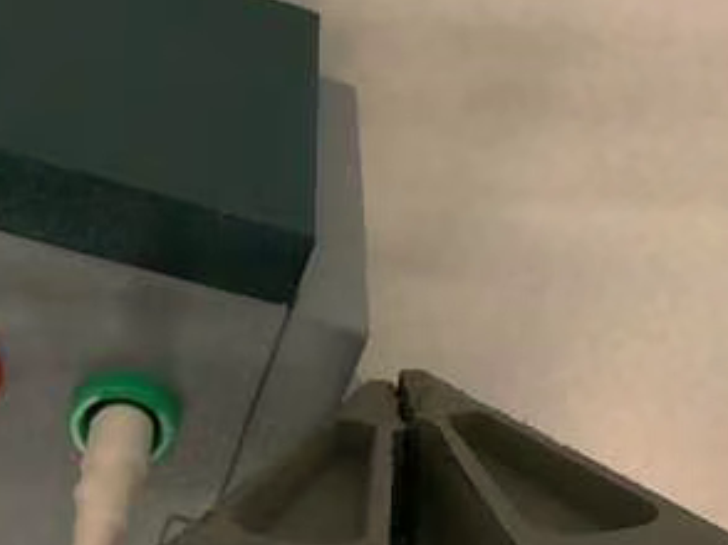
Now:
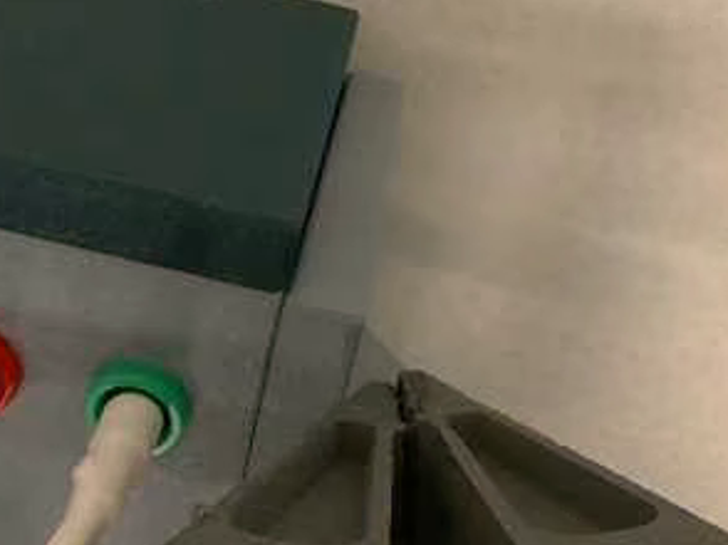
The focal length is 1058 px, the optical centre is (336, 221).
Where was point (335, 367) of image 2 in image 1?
moved
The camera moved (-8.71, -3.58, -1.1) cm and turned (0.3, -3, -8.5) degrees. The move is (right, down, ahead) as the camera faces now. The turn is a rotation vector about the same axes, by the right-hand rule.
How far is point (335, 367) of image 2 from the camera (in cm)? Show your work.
In image 1: it moved, so can't triangulate
Depth ~ 13.1 cm
